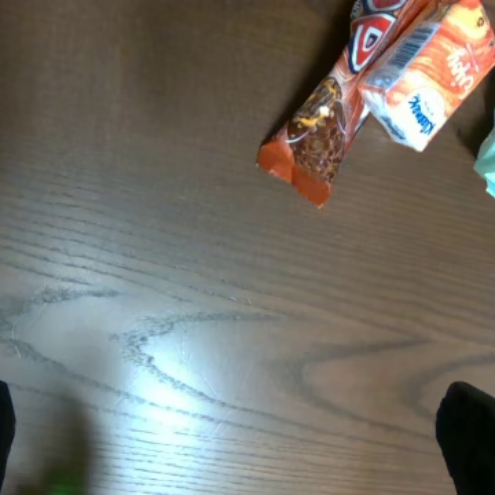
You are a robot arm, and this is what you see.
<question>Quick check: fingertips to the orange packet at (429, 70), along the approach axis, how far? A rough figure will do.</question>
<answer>Around 18 centimeters forward.</answer>
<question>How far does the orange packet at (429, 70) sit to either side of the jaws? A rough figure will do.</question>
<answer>11 centimeters to the right.</answer>
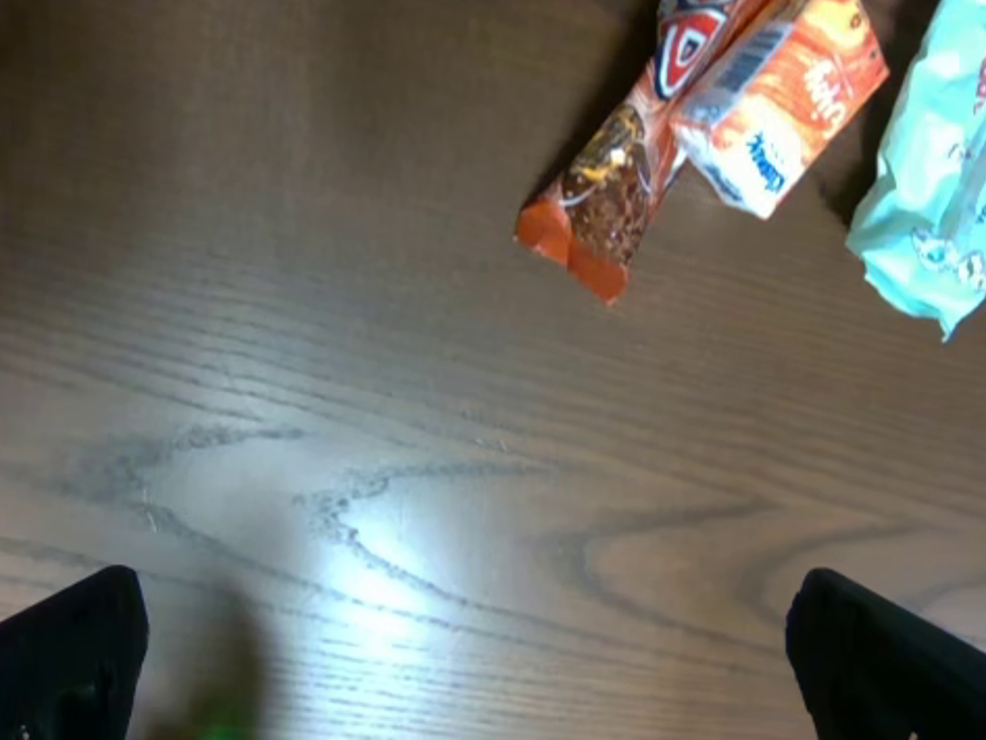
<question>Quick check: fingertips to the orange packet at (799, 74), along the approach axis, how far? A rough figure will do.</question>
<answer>Around 18 centimeters forward.</answer>
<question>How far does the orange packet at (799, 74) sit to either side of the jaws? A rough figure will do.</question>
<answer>12 centimeters to the right.</answer>
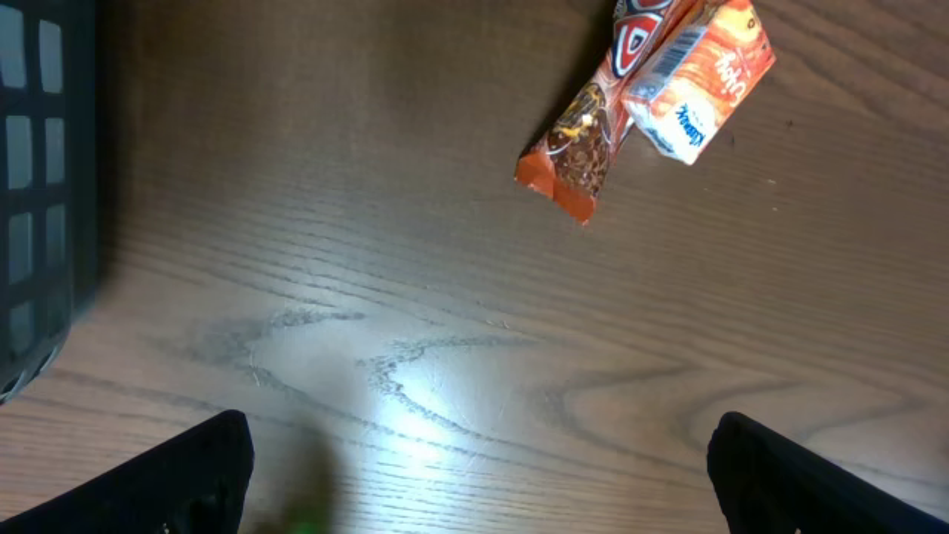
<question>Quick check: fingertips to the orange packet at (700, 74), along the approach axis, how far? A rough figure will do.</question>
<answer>Around 18 centimeters forward.</answer>
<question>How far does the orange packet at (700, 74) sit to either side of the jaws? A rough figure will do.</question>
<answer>11 centimeters to the right.</answer>
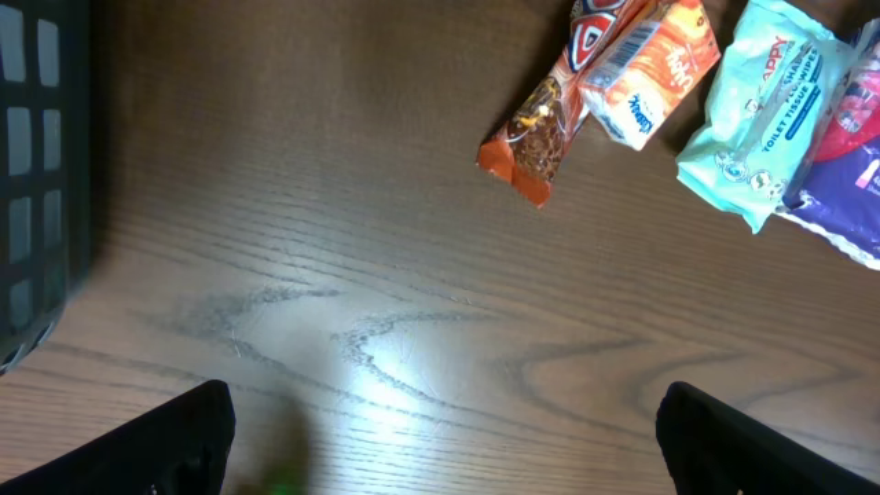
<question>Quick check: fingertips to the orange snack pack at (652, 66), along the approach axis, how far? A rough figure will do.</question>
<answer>Around 18 centimeters forward.</answer>
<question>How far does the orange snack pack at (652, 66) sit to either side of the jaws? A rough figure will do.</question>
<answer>11 centimeters to the right.</answer>
